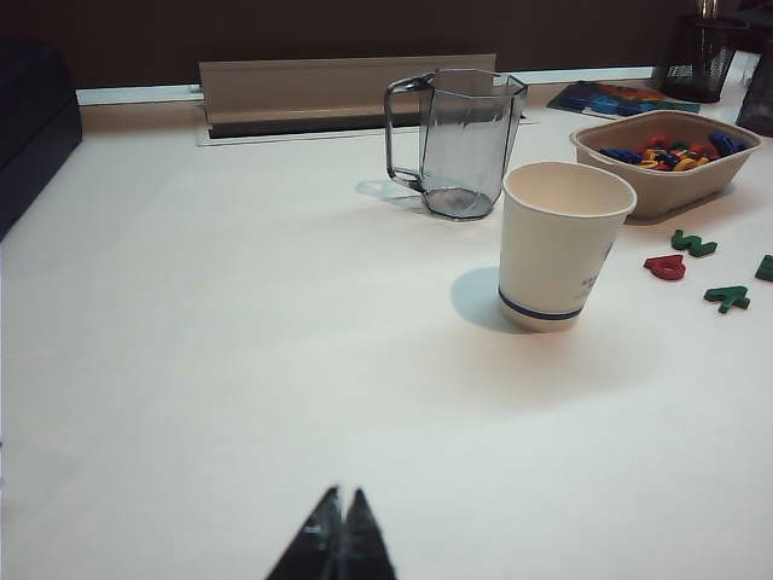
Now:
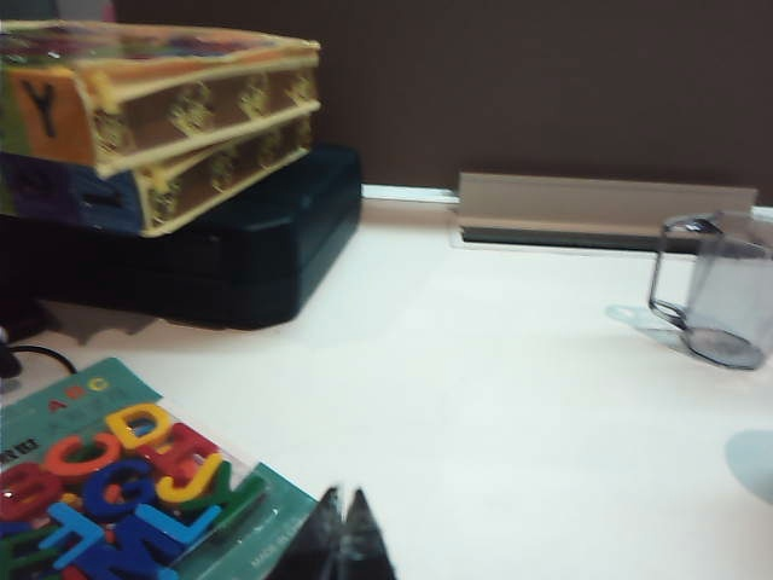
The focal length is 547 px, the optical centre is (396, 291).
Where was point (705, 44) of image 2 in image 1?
out of view
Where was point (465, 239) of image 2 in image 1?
[213, 137]
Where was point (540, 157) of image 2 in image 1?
[283, 39]
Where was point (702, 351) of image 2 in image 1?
[439, 209]
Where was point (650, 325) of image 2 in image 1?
[397, 194]
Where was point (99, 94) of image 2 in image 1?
out of view
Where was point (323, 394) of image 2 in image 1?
[27, 325]
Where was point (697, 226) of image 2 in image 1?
[414, 84]
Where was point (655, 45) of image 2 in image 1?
out of view
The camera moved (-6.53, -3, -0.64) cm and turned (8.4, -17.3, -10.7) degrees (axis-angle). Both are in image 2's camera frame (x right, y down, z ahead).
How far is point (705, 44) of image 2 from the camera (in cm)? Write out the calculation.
Match in image 1: out of view, so can't triangulate
Depth by eye ≈ 63.3 cm
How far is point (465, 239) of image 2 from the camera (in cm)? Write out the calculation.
Match in image 1: (213, 137)
Lens distortion: small
Without the rotation = (213, 137) rotated by (-8.4, 17.3, 10.7) degrees = (409, 212)
Parallax in x = 409 - 465 = -56 px
Pixels from centre = 409 - 396 = 13 px
Depth = (focal length · move right - pixels from centre · move ahead) / parallax = (547 · (-6.53) - 13 · (-0.64)) / (-56) = (-3571.91 - (-8.32)) / (-56) = -3563.59 / (-56) = 63.6 cm
